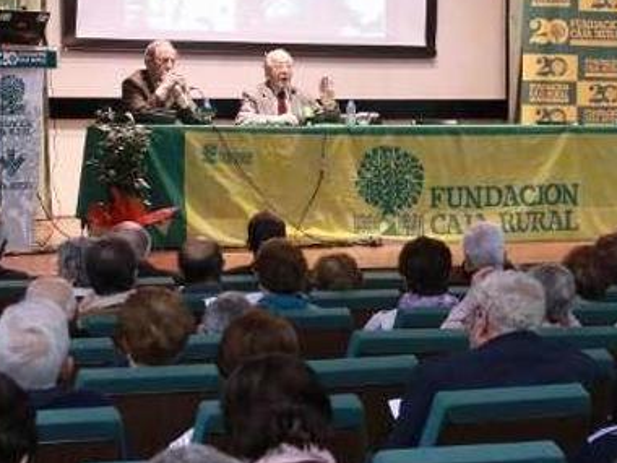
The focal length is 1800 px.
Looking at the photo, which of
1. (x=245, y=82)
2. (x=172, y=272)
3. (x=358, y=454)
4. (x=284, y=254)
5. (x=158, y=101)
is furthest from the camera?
(x=245, y=82)

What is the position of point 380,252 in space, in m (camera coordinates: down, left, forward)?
(0.12, -0.42, 10.40)

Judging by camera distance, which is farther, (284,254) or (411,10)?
(411,10)

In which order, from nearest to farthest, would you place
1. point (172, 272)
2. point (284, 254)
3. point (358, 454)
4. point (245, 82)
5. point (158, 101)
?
point (358, 454) < point (284, 254) < point (172, 272) < point (158, 101) < point (245, 82)

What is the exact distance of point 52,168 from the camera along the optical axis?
42.6 ft

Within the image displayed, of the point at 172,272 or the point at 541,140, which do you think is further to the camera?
the point at 541,140

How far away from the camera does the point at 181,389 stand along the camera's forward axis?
425cm

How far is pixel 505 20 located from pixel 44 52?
575cm

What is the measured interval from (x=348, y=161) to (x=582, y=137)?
1.55 m

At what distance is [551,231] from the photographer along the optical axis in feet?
36.7

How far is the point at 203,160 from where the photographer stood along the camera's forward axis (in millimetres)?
10451

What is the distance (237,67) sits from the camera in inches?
535

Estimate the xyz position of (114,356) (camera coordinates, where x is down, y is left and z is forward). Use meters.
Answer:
(0.34, 0.53, 4.94)

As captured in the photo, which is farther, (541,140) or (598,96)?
(598,96)

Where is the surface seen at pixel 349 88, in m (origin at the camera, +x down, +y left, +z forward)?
(-1.12, -0.32, 14.07)

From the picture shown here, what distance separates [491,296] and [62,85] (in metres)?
8.97

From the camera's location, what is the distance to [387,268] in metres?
9.74

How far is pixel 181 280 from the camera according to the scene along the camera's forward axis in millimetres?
6938

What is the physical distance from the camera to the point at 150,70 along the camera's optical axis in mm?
11331

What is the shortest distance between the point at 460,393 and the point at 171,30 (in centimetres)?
971

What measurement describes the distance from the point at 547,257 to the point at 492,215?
0.70m

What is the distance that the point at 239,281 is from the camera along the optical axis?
707 cm

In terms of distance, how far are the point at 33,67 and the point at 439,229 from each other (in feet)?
8.73
